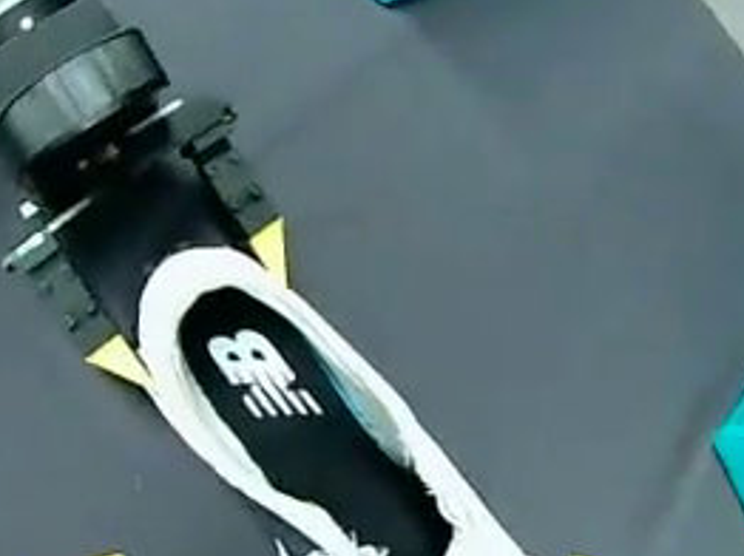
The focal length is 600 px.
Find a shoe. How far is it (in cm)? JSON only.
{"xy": [316, 398], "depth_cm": 28.9}
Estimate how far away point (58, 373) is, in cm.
30.5
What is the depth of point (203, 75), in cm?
33.5
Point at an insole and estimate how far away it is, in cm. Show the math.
Location: (254, 364)
Edge pixels: (265, 472), (348, 407)
Size in the image = √((348 - 265)² + (472 - 407)²) = 105 px
True size ≈ 5.4 cm
Depth = focal length × true size / size in the image = 600 × 5.4 / 105 = 30.9 cm
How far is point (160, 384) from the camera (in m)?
0.240
